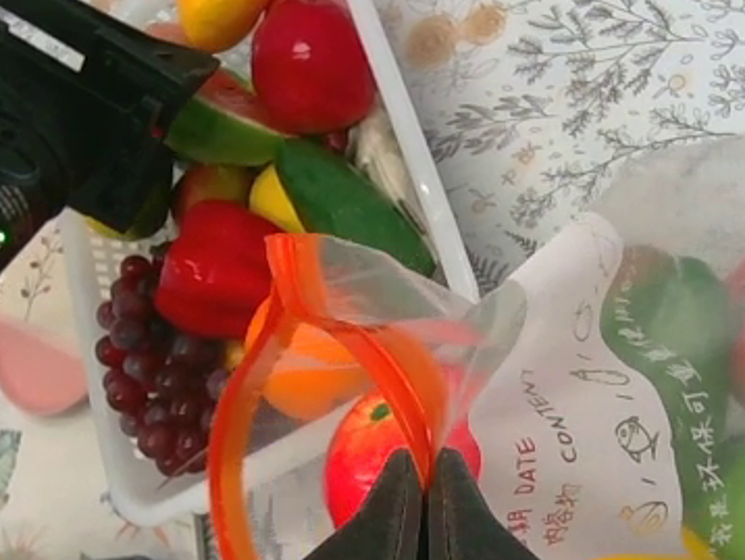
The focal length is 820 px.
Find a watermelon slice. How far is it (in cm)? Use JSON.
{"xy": [223, 125], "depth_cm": 47.4}
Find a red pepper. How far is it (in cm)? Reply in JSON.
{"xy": [215, 280], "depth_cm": 45.4}
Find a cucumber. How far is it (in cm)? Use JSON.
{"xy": [336, 202], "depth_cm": 42.9}
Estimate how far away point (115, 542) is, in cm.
62.3
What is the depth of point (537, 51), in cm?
50.5
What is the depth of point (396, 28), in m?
0.566
